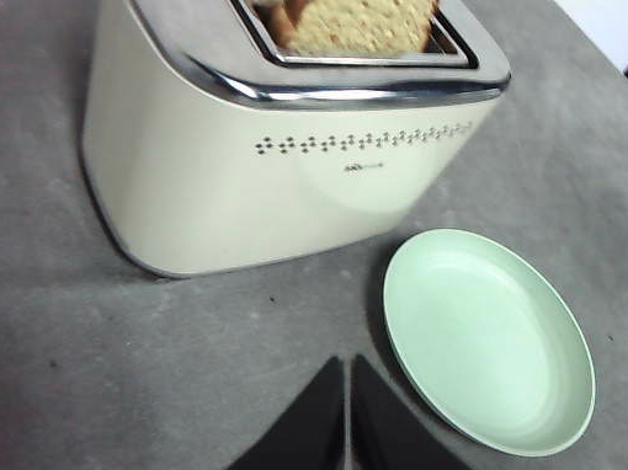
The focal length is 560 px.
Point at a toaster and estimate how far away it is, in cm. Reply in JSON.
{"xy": [235, 153], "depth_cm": 28.7}
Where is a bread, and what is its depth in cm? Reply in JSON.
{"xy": [356, 1], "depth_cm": 30.9}
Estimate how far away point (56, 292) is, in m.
0.353
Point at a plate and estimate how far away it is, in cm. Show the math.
Location: (490, 346)
Edges: (396, 251), (580, 435)
Span in pixels = sqrt((580 - 396)**2 + (435 - 251)**2) = 260 px
Physical span ~ 20.3 cm
Depth = focal length * physical span / span in pixels = 560 * 20.3 / 260 = 43.7 cm
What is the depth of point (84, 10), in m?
0.522
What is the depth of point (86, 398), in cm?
32.3
